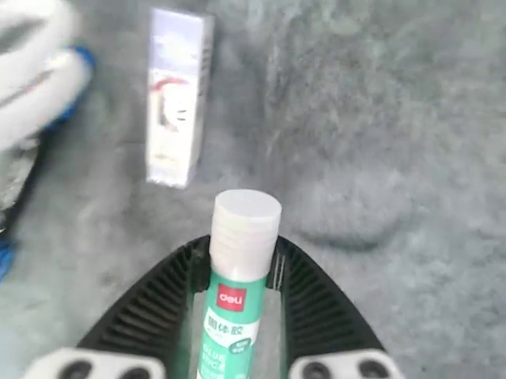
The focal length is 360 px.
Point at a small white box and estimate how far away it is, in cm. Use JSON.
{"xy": [178, 90], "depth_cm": 12.3}
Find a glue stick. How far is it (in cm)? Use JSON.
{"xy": [239, 309], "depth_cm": 11.9}
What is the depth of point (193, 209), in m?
0.158
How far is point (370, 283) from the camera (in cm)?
17.4
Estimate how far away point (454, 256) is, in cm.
16.6
